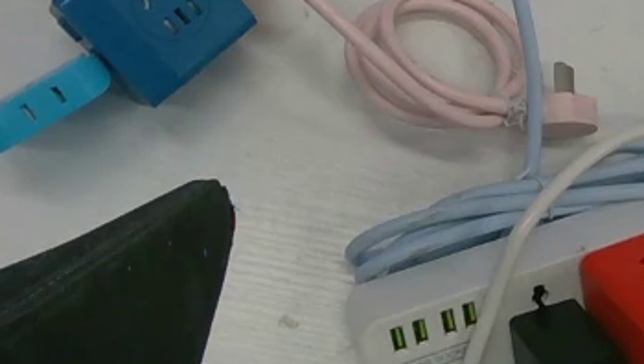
Input: What distance is the white power strip located at (451, 333) from the camera at?
A) 63 inches
B) 138 inches
C) 13 inches
D) 29 inches
Output: C) 13 inches
Input: How much distance separates the camera from the surface at (499, 285)?
A) 7 inches
B) 13 inches
C) 3 inches
D) 25 inches
Output: B) 13 inches
Input: How far does the camera sit from the surface at (448, 339)?
A) 8 inches
B) 13 inches
Output: B) 13 inches
Input: What's the distance from my viewpoint to the surface at (354, 94)?
A) 16 inches
B) 23 inches
Output: A) 16 inches
Input: Along the optical axis, what's the offset from the surface at (115, 363) to the surface at (142, 107)?
A) 6 inches
B) 11 inches
C) 21 inches
Output: B) 11 inches
Input: Camera distance of the surface at (440, 140)?
A) 24 inches
B) 16 inches
Output: B) 16 inches
Input: Quick one: depth of the surface at (427, 21)?
A) 10 inches
B) 16 inches
Output: B) 16 inches
Input: I'd like to know the distance between the surface at (440, 140) and the surface at (448, 339).
A) 4 inches
B) 8 inches
Output: A) 4 inches
